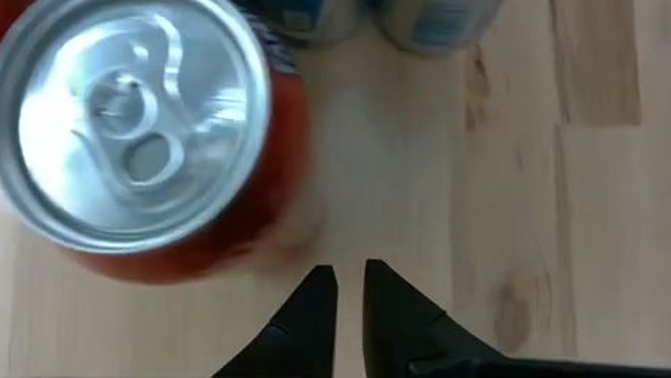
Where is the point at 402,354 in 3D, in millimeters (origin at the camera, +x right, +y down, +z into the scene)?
(10, 24, 67)

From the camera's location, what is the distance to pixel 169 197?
0.092 m

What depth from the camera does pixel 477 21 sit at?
182 mm

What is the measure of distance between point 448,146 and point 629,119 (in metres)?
0.114

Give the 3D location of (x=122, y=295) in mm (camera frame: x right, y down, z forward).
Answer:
(-96, 48, 196)

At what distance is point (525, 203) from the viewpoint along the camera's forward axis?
0.245m

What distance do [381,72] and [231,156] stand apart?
0.439 ft

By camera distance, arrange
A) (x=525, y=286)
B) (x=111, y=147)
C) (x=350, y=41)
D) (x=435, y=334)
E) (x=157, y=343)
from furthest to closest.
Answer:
(x=525, y=286)
(x=350, y=41)
(x=157, y=343)
(x=111, y=147)
(x=435, y=334)

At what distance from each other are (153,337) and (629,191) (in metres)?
0.243

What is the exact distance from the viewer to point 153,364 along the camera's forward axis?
192mm

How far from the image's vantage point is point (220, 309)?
19.5 centimetres

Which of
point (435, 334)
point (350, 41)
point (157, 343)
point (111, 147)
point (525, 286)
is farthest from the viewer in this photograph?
point (525, 286)

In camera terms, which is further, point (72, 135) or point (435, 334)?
point (72, 135)

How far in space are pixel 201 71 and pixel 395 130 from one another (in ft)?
0.407

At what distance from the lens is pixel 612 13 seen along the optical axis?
0.859ft

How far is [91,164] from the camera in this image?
0.305ft

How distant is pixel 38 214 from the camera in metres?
0.090

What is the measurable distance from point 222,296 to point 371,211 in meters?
0.075

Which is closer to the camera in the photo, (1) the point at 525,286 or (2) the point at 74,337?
(2) the point at 74,337

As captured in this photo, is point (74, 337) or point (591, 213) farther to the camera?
point (591, 213)

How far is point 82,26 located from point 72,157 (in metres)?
0.029

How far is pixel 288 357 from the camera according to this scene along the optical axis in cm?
6.1

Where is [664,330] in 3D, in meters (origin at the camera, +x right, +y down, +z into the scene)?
(0.159, 0.069, 0.234)
